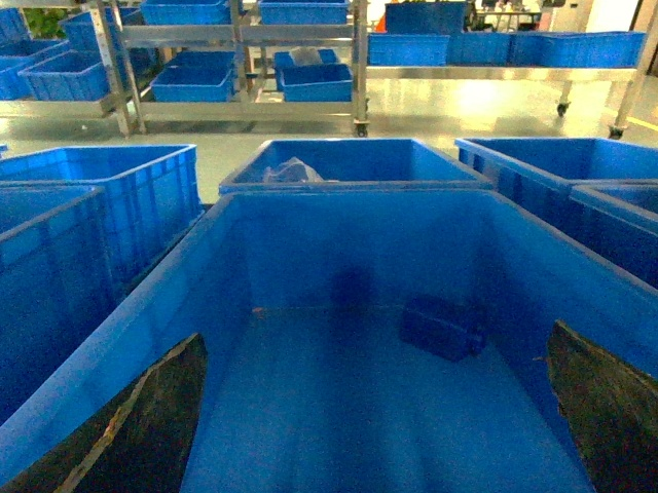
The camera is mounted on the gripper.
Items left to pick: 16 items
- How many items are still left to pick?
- There are 16 items left to pick.
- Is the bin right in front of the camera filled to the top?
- No, it's nearly empty.
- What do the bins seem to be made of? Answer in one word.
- Plastic
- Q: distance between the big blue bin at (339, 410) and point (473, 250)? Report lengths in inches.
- 9.8 inches
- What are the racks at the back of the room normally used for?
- They are normally used for storing things on shelves.
